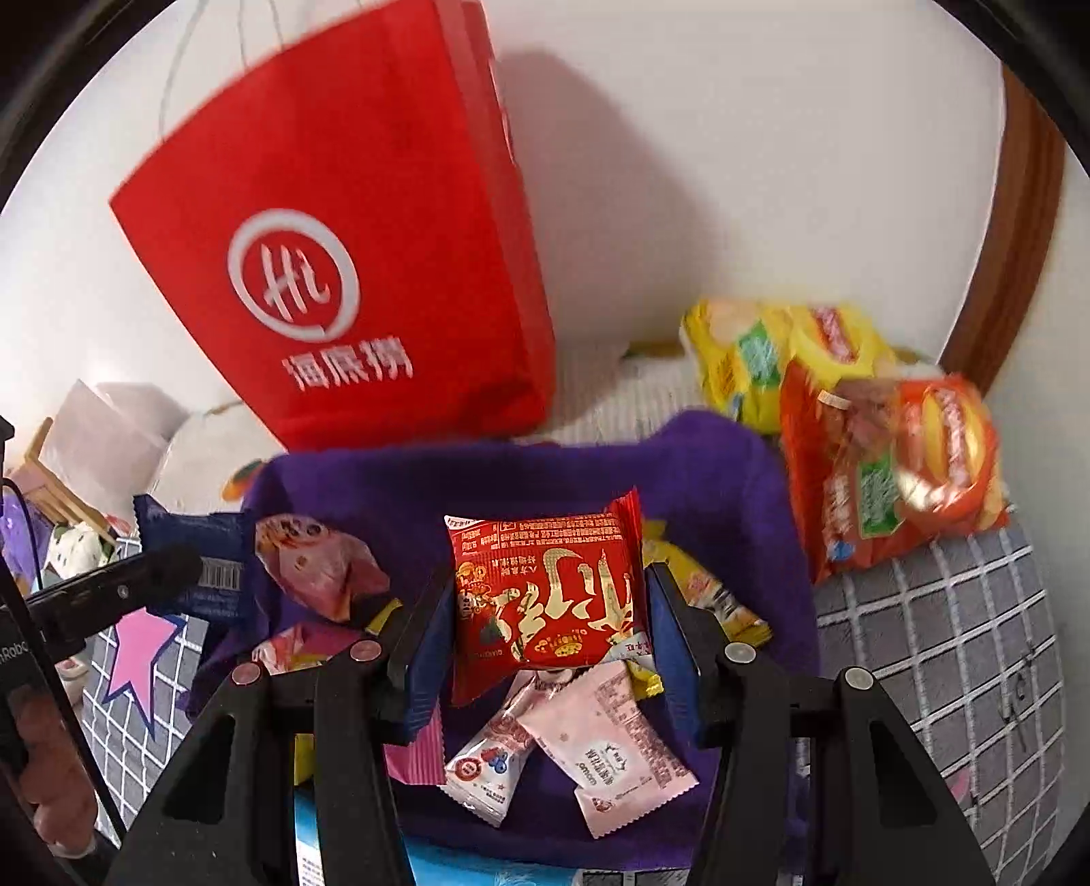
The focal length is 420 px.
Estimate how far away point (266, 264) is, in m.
0.159
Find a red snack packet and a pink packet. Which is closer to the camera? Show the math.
Red snack packet: at (550, 591), depth ≈ 10.3 cm
Pink packet: at (592, 730), depth ≈ 15.2 cm
Comparison: 10.3 < 15.2
Closer to the camera: red snack packet
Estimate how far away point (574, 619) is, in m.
0.101
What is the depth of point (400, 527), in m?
0.247
